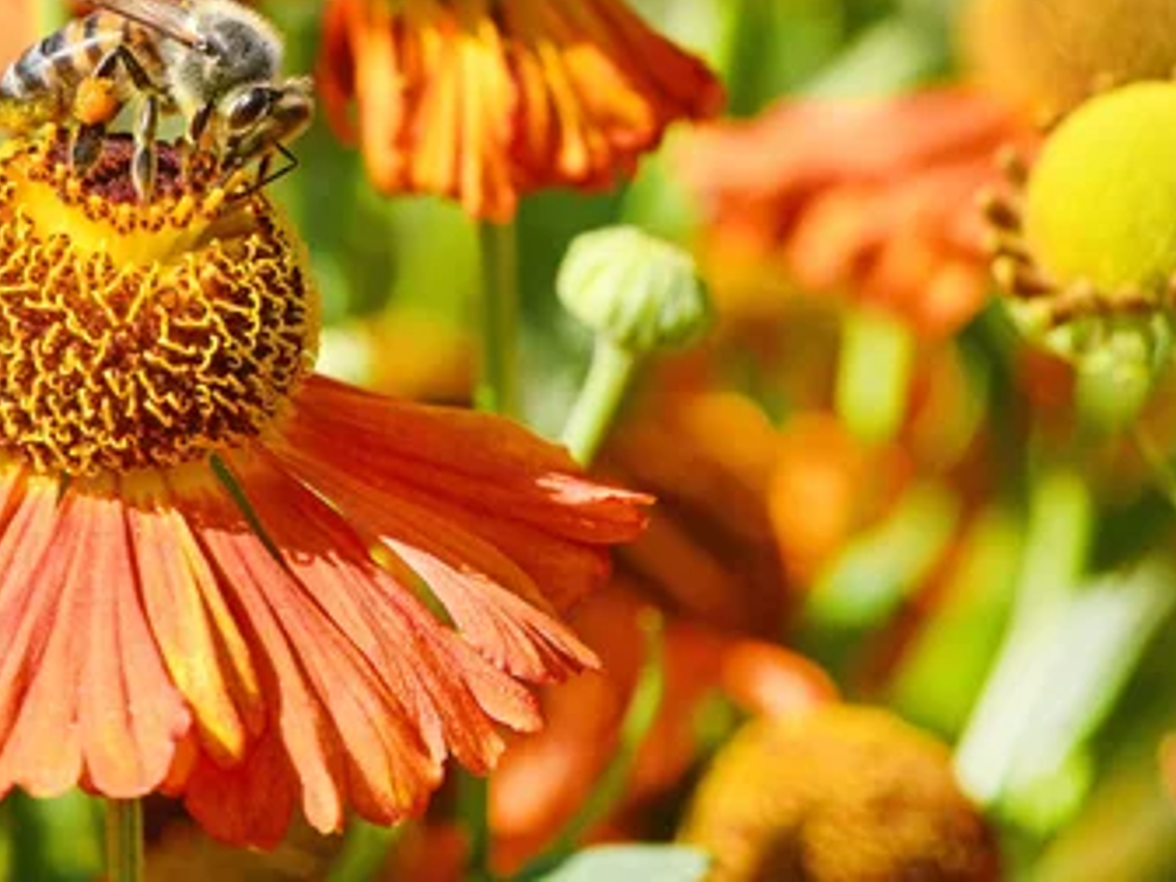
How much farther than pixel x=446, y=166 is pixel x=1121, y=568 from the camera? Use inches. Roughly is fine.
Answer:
2
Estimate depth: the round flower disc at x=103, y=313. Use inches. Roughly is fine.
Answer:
8
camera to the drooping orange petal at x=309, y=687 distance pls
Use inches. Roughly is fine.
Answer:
7
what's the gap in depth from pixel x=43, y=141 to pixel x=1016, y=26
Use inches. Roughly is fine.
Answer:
3
